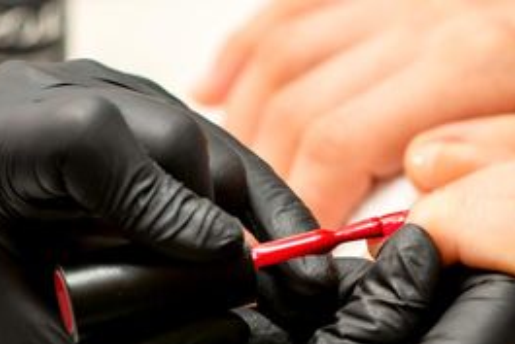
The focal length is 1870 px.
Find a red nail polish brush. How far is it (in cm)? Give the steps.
Location: (183, 284)
Opposite edges: (63, 311), (405, 222)
Span in the image = √((405 - 63)² + (311 - 222)²) = 353 px
Physical span ≈ 9.4 cm
Depth = focal length × physical span / span in the image = 1870 × 9.4 / 353 = 49.8 cm
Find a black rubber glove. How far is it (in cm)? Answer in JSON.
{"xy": [61, 208], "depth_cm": 50.6}
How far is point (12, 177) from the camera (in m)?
0.495
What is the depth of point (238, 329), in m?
0.515
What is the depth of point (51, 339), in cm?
52.1
